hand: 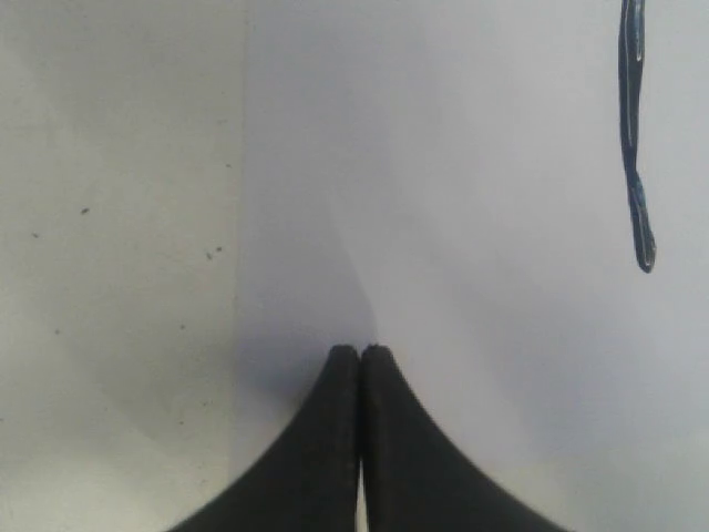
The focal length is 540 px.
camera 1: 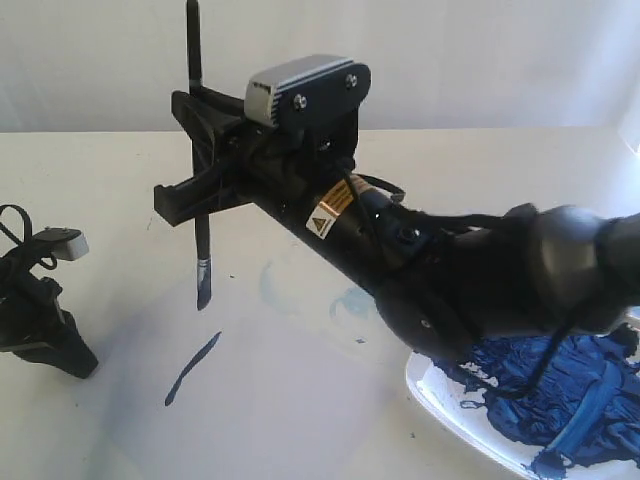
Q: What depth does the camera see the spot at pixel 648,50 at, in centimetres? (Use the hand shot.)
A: 15.5 centimetres
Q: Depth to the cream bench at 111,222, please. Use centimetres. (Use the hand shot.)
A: 10.5 centimetres
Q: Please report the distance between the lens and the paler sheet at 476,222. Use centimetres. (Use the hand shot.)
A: 13.9 centimetres
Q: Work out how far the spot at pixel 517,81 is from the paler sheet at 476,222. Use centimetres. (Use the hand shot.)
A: 3.7 centimetres
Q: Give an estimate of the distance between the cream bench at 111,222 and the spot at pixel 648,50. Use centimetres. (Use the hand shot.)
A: 14.8 centimetres
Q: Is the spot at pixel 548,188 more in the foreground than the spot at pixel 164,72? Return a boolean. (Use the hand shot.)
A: False
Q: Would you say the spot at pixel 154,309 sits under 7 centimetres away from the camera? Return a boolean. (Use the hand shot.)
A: False
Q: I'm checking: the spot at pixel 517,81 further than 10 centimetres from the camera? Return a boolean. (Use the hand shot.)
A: True
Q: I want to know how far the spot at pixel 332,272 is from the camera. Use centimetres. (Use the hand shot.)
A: 12.5 centimetres
